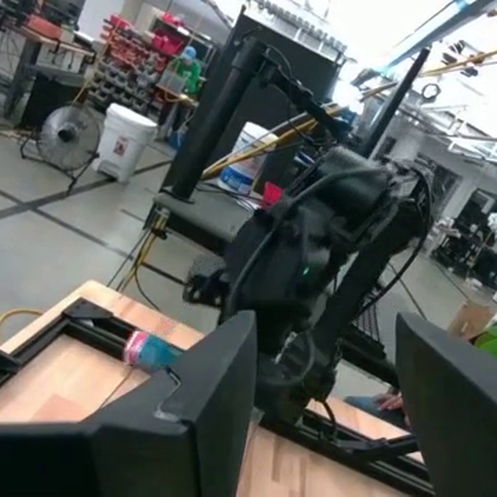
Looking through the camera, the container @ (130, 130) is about 142.9 inches away.
